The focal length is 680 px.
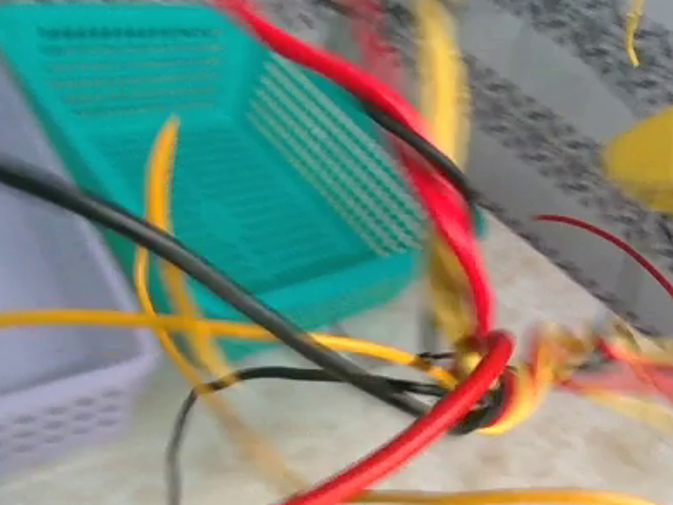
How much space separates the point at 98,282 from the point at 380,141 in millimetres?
276

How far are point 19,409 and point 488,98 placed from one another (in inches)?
24.49

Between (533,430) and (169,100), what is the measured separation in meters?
0.45

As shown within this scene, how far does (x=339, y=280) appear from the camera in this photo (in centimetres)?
42.7

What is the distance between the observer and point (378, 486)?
44.4 cm

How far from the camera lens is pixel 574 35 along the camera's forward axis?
2.305ft

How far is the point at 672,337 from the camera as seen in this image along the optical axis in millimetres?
714

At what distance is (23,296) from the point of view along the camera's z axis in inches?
18.90

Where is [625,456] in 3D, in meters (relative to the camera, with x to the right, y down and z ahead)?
(0.240, 0.168, 0.527)

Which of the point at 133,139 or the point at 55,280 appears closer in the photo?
the point at 55,280

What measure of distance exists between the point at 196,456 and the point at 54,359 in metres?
0.11

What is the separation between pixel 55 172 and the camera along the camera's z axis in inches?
18.35

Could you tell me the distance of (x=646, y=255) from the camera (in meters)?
0.71

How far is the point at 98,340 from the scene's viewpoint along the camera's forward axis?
0.44m

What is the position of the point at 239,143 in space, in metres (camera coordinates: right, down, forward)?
(-0.094, -0.107, 0.694)

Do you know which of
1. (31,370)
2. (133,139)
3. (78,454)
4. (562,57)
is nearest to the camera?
(78,454)

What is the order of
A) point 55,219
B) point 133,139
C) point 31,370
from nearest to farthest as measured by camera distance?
point 31,370, point 55,219, point 133,139

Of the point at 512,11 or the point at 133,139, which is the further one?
the point at 512,11

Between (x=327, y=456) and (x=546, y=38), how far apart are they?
0.51 metres

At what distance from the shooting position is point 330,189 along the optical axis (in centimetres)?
64.1

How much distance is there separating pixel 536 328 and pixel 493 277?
7.0cm

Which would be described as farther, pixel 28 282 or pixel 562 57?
pixel 562 57

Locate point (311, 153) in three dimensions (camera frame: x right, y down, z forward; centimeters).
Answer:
(-2.2, -9.3, 65.6)
